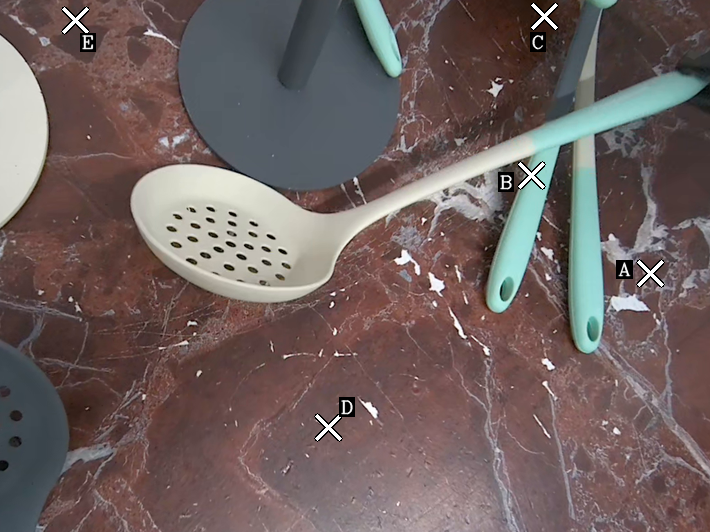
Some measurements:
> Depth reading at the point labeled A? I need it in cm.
36.4
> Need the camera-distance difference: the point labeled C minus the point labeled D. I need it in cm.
14.8
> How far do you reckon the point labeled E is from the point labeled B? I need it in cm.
28.7
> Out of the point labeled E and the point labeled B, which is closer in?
point labeled E
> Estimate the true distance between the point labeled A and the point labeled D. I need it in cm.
24.4
